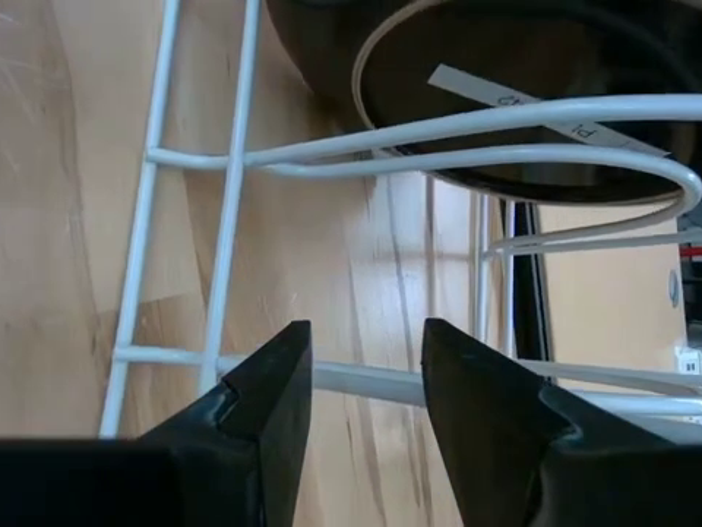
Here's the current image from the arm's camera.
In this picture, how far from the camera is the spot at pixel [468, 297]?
~34.7 centimeters
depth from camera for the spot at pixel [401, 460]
~27.8 centimeters
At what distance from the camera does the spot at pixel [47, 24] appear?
~14.9 centimeters
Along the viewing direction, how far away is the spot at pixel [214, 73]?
~19.8 centimeters
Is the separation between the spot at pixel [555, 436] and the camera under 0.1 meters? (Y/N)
Y
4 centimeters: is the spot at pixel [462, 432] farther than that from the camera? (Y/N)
Y
